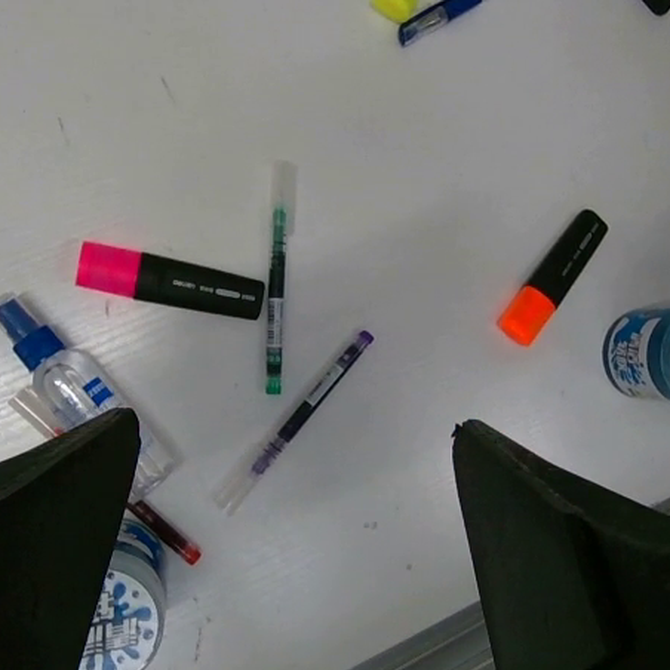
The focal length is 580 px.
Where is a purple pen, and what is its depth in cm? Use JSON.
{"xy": [234, 489], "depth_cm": 35.6}
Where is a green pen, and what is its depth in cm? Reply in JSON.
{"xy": [283, 171], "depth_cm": 35.7}
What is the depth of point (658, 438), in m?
0.429
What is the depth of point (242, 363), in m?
0.355
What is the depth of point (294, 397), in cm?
36.3
